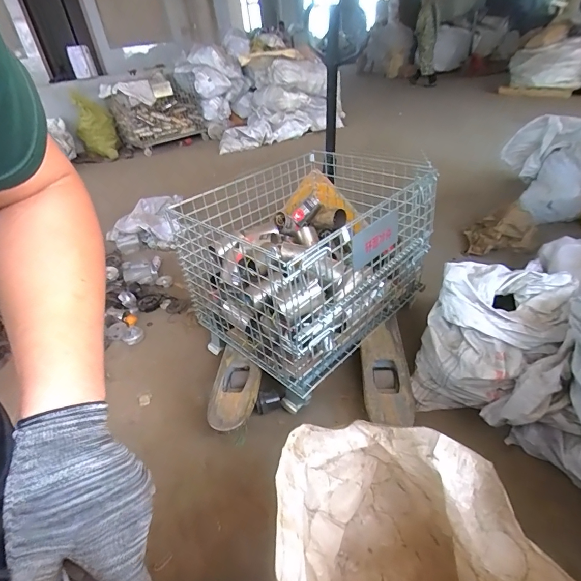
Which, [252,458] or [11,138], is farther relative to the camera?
[252,458]

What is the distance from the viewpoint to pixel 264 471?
1123 mm

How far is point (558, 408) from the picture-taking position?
3.148 feet

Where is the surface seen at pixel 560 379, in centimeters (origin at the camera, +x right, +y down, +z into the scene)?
(68.8, 22.7, 94.6)

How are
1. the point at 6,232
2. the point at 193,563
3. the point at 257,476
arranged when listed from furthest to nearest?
the point at 257,476
the point at 193,563
the point at 6,232

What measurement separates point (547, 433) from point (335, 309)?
671 millimetres

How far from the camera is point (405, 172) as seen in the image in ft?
4.422

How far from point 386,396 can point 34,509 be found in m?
1.079

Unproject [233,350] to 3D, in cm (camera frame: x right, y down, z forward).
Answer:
(-21.3, 22.5, 139.7)

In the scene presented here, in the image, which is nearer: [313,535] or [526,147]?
[313,535]

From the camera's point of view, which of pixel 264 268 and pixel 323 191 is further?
pixel 323 191

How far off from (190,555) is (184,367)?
679 mm

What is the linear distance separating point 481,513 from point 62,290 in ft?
1.804

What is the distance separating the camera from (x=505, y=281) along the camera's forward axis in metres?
1.217

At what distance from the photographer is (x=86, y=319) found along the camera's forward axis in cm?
32.3

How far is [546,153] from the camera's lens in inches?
76.48

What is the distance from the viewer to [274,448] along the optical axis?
3.897 feet

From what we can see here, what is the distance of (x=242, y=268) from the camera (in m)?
1.118

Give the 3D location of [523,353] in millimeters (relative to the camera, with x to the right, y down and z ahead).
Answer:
(643, 174, 1027)

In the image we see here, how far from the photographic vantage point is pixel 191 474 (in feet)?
3.778

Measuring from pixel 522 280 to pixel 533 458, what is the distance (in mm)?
521

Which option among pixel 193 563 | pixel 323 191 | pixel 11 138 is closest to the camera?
pixel 11 138

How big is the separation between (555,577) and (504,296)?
90.9 cm
